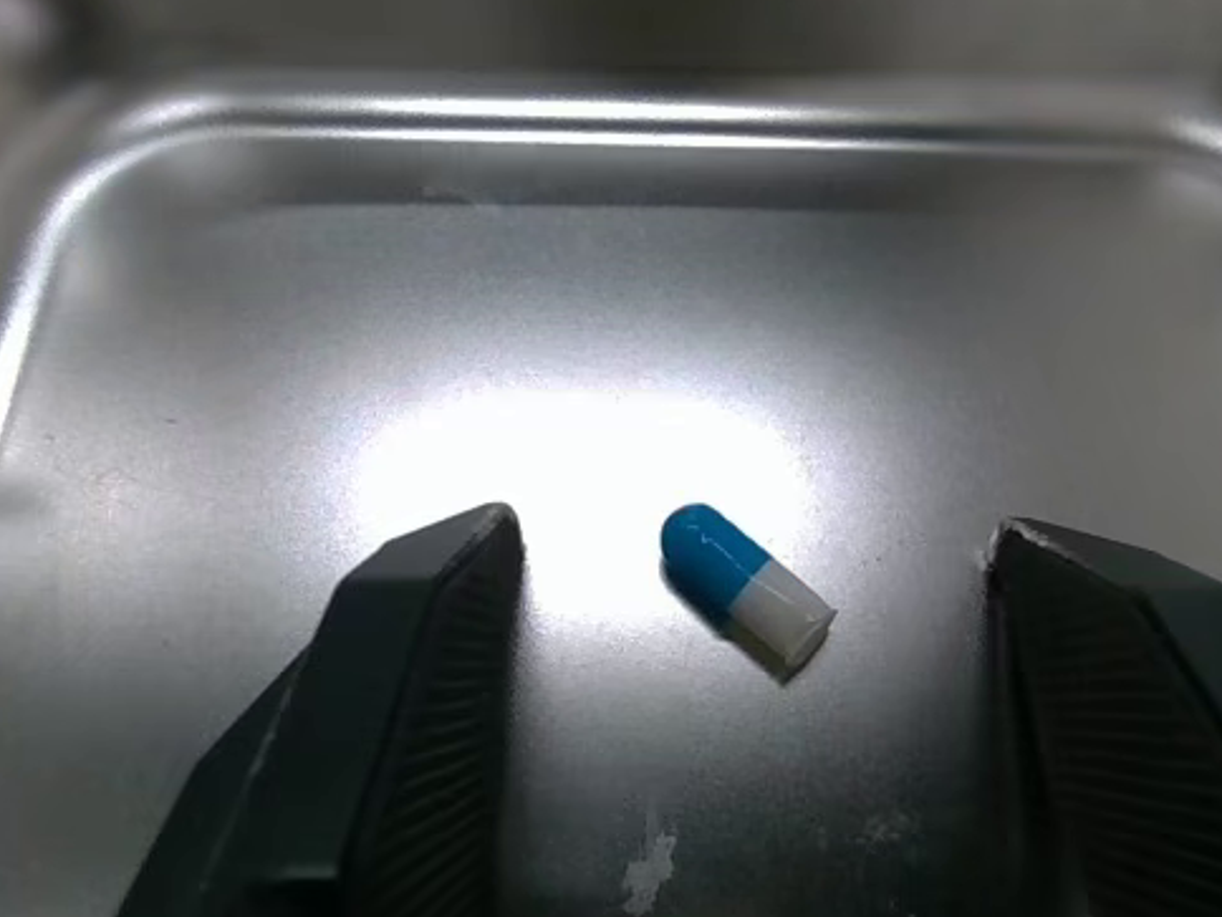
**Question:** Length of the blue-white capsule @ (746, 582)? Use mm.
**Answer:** Around 20 millimetres, longest side.

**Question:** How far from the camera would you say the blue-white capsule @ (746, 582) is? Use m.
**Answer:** About 0.101 metres.

